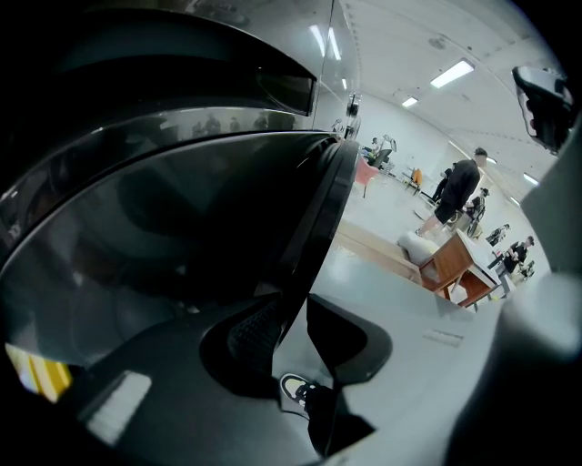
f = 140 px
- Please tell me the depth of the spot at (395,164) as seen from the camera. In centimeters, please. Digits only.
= 413.3
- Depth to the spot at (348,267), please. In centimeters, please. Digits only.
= 86.3
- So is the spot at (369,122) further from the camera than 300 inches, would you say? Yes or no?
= no
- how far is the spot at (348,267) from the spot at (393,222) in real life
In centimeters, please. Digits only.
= 184.4
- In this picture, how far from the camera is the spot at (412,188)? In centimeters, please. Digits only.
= 388.6
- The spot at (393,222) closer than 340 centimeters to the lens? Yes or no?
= yes
